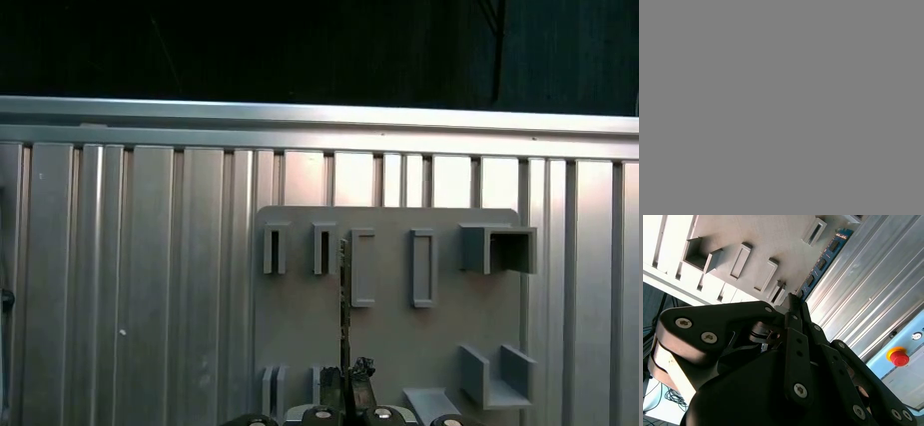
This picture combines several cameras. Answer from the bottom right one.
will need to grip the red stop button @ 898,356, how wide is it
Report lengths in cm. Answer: Something like 3.4 cm.
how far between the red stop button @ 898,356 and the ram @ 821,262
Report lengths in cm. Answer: Roughly 26.4 cm.
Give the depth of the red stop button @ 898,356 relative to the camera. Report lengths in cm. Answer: About 31.1 cm.
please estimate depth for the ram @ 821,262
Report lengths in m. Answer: Roughly 0.153 m.
